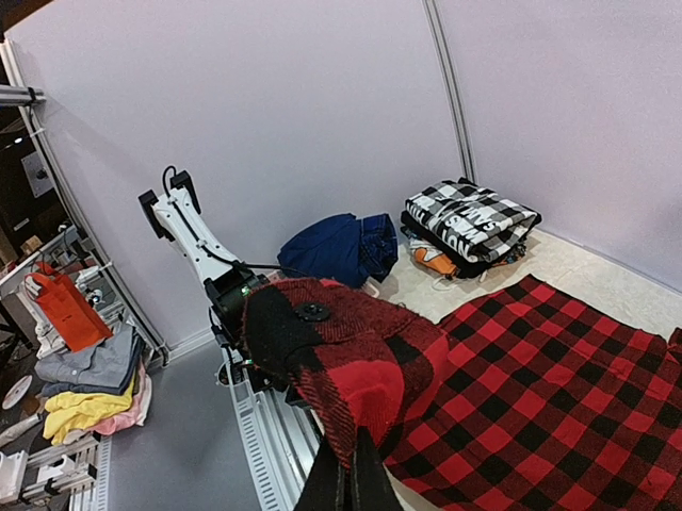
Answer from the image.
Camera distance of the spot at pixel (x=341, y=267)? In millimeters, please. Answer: about 750 millimeters
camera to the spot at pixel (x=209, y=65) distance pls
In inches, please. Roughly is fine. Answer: about 27 inches
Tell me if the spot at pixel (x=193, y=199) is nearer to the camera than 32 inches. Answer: yep
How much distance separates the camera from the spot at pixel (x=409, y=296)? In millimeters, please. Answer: about 805 millimeters
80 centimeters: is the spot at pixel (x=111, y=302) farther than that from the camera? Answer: yep
